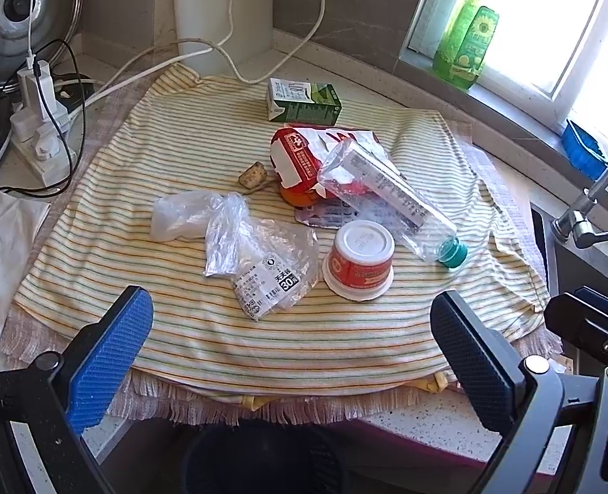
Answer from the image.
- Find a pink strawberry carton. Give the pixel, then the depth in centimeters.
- I can't tell, because I don't see any pink strawberry carton.
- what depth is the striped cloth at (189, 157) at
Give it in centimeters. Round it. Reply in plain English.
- Measured from the camera, the striped cloth at (189, 157) is 39 cm away.
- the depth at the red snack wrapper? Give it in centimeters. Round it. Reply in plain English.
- The red snack wrapper is at a depth of 34 cm.
